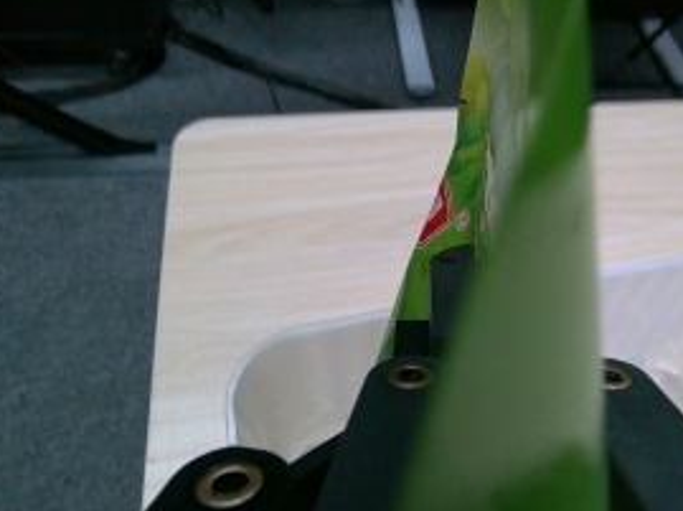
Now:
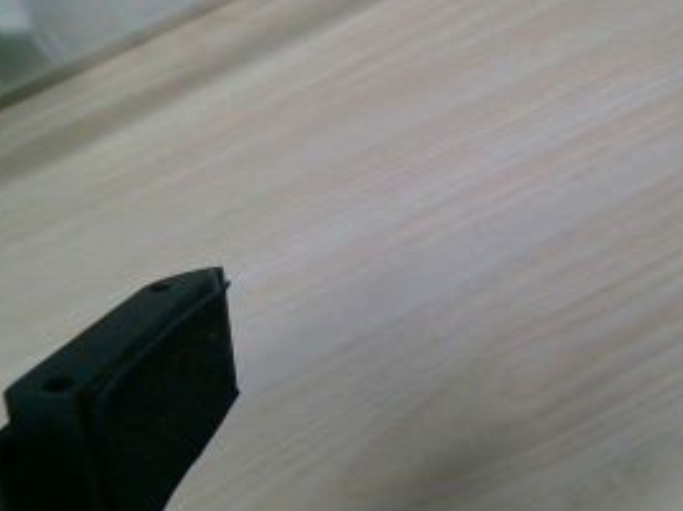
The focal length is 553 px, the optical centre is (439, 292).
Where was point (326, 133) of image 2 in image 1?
out of view
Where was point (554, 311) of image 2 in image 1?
out of view
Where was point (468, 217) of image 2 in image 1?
out of view
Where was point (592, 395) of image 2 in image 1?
out of view
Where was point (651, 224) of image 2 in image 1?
out of view
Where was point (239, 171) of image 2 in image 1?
out of view
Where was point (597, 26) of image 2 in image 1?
out of view
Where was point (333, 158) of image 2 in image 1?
out of view
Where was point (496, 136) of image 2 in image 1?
out of view
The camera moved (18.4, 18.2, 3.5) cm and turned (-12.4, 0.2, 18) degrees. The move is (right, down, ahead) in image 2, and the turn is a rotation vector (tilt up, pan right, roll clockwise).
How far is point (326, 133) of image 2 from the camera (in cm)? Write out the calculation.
In image 1: out of view, so can't triangulate
Depth ≈ 19.7 cm
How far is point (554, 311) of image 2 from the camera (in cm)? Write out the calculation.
In image 1: out of view, so can't triangulate
Depth ≈ 17.0 cm
